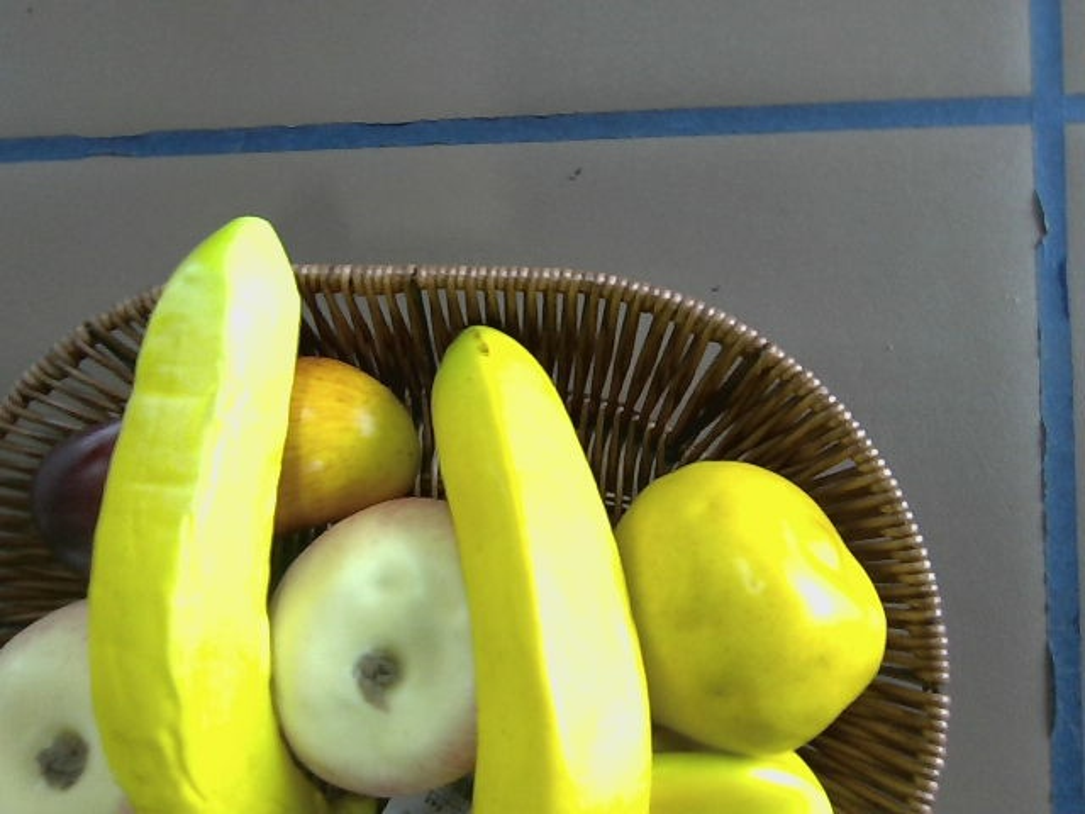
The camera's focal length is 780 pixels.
[INFO] the rounded yellow fruit at (758, 614) depth from viewpoint: 7.3 inches
[INFO] the plump yellow fruit at (351, 453) depth from viewpoint: 9.0 inches
[INFO] the banana at (560, 670) depth from viewpoint: 6.7 inches
[INFO] the rounded yellow fruit at (758, 614)_width: 2.5 inches
